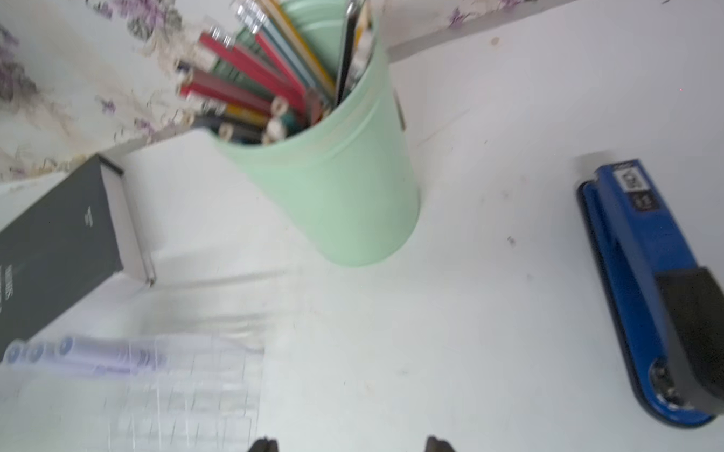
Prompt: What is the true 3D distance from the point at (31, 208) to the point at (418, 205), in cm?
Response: approximately 44.6 centimeters

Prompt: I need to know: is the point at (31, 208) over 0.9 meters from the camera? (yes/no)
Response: no

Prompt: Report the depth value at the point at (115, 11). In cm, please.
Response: approximately 37.7 centimeters

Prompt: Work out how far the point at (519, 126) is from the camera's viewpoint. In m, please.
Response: approximately 0.327 meters

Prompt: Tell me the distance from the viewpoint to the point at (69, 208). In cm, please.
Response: approximately 38.6 centimeters

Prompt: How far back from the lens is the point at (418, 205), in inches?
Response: approximately 12.4 inches

